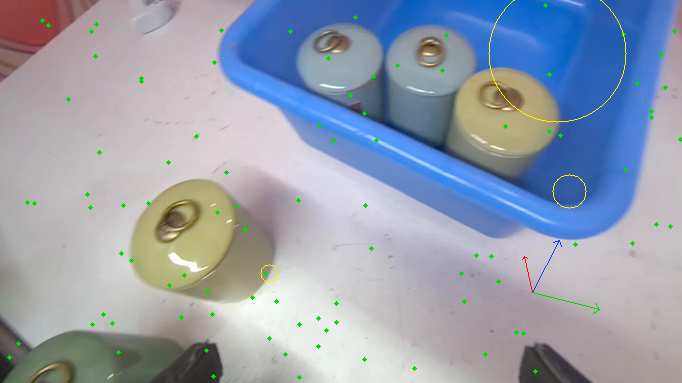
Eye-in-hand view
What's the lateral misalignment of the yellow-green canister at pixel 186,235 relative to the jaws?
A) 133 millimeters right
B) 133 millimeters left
B) 133 millimeters left
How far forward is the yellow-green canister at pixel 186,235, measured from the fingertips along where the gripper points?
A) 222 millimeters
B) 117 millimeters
B) 117 millimeters
